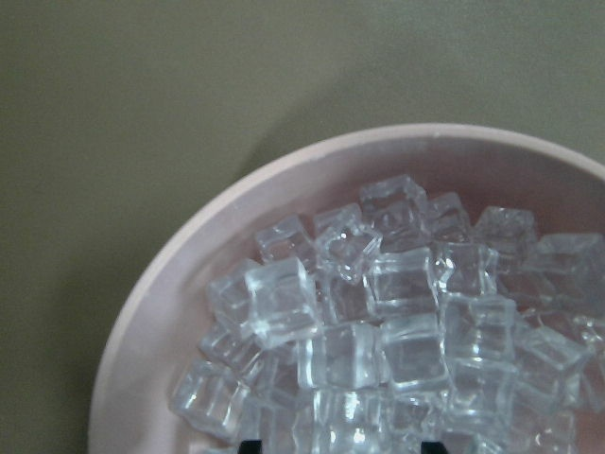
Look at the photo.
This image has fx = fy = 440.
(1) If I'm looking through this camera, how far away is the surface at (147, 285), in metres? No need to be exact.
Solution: About 0.12 m from the camera.
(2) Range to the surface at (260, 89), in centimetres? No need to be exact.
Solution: Estimated at 21 cm.
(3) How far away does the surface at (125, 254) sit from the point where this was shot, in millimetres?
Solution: Around 220 mm.
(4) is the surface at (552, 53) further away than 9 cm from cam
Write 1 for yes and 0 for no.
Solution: 1
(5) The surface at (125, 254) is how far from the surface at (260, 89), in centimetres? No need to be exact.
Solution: approx 11 cm
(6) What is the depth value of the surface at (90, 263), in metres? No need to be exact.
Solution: 0.22 m or so.
